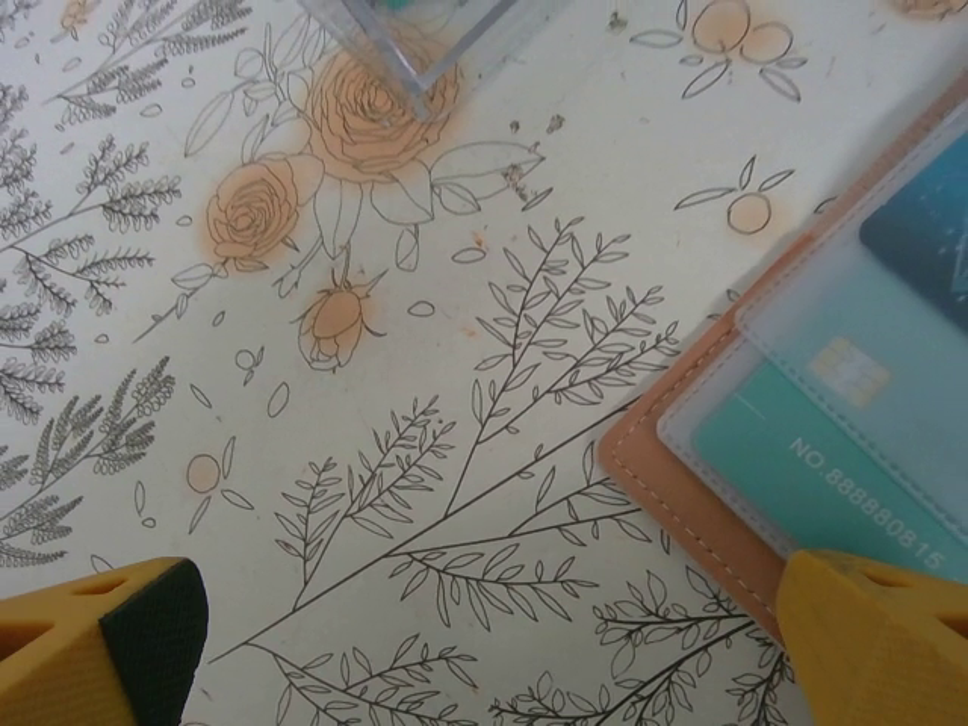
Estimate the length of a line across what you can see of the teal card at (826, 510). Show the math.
Real size ≈ 1.8 cm
Edge pixels: (796, 542), (872, 462)
Apparent size = √((872 − 796)² + (542 − 462)²) = 110 px
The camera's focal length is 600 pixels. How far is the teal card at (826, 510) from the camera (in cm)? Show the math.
Depth = focal length × real size ÷ apparent size = 600 × 1.8 ÷ 110 = 9.8 cm
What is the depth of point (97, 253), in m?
0.161
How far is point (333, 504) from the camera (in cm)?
13.0
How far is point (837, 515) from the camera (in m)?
0.098
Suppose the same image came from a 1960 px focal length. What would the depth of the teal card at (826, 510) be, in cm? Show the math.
Depth = focal length × real size ÷ apparent size = 1960 × 1.8 ÷ 110 = 32.1 cm
